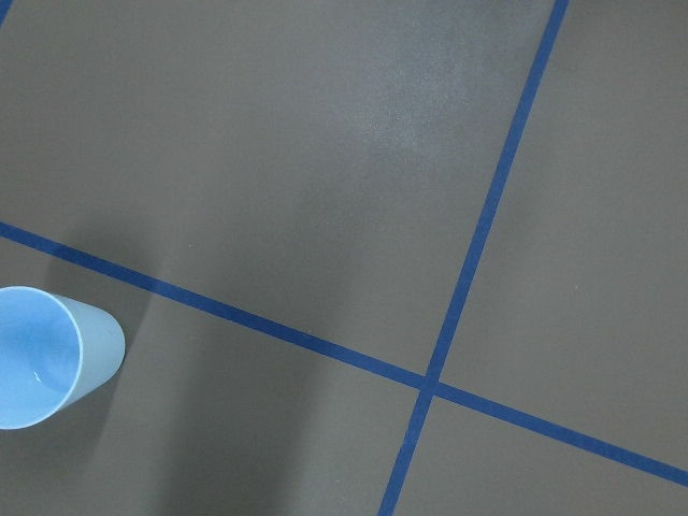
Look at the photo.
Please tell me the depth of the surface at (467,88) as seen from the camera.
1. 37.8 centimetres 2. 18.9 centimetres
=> 1
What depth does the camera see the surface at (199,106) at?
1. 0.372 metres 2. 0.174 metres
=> 1
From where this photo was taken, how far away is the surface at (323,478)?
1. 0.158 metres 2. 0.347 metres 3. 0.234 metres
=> 2
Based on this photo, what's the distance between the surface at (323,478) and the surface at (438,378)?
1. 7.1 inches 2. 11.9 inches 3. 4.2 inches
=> 3
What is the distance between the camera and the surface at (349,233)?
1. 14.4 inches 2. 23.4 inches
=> 1
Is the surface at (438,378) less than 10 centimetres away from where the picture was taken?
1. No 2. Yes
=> 1
